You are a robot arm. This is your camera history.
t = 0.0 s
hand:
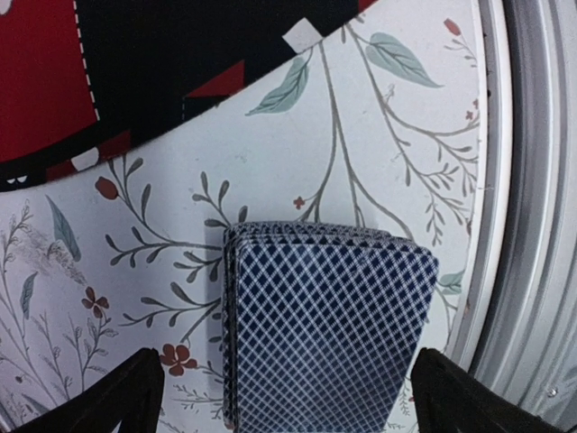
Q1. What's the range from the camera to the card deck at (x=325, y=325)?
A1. Approx. 9.1 cm.

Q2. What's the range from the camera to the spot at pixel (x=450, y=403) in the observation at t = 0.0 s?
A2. Approx. 6.5 cm.

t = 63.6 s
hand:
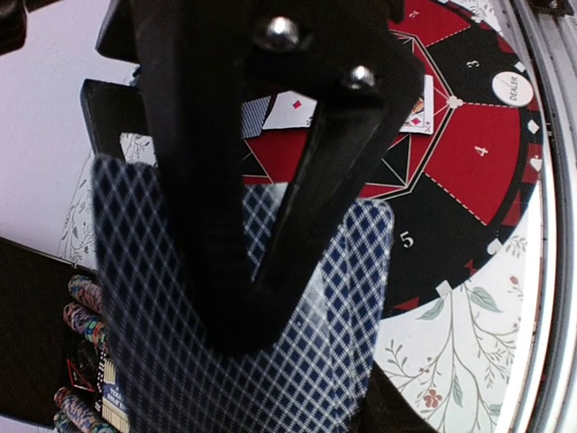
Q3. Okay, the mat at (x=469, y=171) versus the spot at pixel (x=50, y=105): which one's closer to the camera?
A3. The mat at (x=469, y=171).

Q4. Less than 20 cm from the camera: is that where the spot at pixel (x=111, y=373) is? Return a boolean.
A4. False

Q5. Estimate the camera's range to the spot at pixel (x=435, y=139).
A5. Approx. 27.0 cm.

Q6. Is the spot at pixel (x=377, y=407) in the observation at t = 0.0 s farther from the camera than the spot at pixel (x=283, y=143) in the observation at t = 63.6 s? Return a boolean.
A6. False

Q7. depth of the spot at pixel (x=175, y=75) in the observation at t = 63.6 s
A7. Approx. 3.8 cm.

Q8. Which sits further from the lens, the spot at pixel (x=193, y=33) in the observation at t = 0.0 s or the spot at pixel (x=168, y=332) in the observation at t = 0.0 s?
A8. The spot at pixel (x=168, y=332) in the observation at t = 0.0 s.

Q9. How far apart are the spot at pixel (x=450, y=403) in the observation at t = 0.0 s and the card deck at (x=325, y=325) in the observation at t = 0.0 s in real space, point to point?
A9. Approx. 4.6 cm.

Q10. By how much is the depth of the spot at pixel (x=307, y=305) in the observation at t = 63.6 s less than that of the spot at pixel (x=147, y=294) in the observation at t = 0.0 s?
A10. 5.3 cm.

